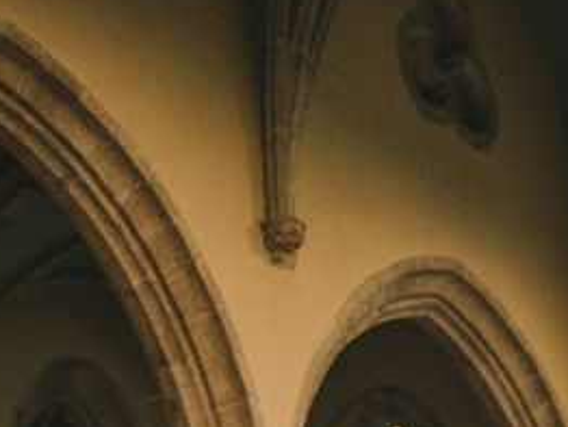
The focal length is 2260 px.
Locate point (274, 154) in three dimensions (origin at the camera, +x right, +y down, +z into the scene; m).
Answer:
(-0.05, -0.32, 12.34)

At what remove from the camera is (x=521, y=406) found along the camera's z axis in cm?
1486

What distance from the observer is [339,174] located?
42.9ft

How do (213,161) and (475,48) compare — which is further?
(475,48)

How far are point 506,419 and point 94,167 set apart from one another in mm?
4585

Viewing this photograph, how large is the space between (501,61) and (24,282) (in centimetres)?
360

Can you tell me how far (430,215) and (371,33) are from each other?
1.18 metres

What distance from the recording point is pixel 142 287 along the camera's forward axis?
1161 cm

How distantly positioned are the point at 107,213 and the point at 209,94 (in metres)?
1.10

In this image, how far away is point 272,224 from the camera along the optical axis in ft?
40.2

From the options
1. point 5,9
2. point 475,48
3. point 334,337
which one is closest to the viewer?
point 5,9

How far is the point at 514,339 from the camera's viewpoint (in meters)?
14.7

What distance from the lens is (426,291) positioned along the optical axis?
1390 cm

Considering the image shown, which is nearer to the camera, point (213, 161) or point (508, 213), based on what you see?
point (213, 161)

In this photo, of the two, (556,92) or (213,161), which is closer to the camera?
(213,161)

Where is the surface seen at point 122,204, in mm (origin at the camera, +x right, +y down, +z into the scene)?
(-819, -44, 11445)

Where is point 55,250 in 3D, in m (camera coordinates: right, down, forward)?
(-1.46, 0.24, 14.42)

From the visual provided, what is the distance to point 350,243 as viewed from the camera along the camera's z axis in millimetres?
13031

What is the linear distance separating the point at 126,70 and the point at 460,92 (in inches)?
148

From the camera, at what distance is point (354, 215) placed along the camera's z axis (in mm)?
13128

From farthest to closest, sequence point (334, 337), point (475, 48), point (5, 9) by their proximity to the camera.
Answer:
1. point (475, 48)
2. point (334, 337)
3. point (5, 9)

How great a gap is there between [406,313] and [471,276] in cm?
65

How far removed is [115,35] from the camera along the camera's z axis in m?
11.5
